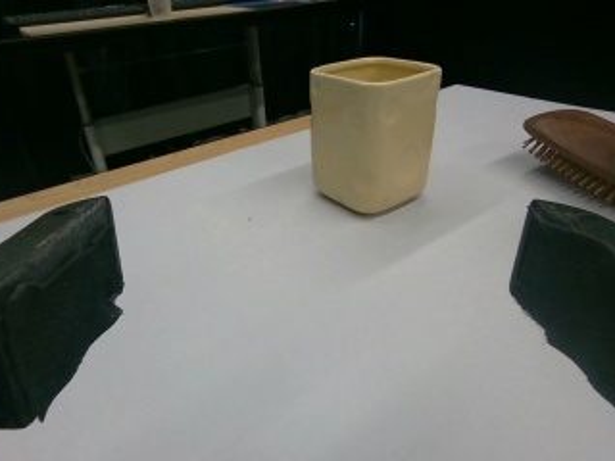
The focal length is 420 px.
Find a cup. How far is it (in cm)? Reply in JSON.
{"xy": [373, 131], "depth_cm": 30.5}
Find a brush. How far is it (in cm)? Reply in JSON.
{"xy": [604, 152], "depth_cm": 34.9}
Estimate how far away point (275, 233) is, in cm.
33.8
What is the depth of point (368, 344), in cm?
23.4
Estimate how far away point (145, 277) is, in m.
0.295
